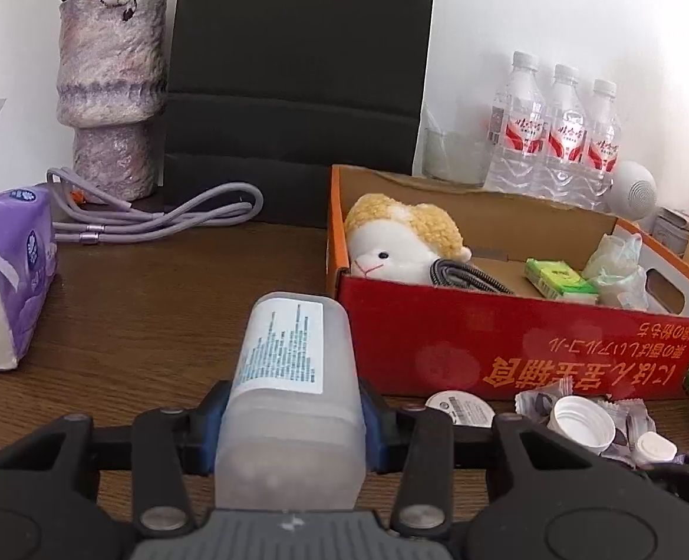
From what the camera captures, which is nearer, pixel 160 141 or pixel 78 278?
pixel 78 278

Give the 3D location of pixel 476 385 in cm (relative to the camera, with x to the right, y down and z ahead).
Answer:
(7.4, 5.7, 23.1)

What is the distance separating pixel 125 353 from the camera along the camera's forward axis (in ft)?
0.756

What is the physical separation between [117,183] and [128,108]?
8.8cm

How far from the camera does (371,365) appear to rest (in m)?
0.221

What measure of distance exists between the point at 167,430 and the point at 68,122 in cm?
44.5

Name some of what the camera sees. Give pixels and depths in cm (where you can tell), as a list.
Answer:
- red cardboard box (502,352): 22.0 cm
- translucent plastic tub (290,358)

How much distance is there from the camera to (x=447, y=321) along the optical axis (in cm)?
20.9

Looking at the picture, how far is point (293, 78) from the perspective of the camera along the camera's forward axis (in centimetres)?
39.4

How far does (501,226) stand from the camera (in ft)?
1.399

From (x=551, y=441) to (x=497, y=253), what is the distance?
0.380 m

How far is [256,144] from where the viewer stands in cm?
42.0

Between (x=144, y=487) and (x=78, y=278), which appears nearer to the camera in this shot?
(x=144, y=487)

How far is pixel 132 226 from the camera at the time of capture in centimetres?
37.2

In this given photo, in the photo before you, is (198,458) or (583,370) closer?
(198,458)

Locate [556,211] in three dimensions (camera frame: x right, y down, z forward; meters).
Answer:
(0.224, -0.071, 0.423)

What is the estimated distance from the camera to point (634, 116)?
0.516 meters

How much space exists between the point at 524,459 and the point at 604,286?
0.346m
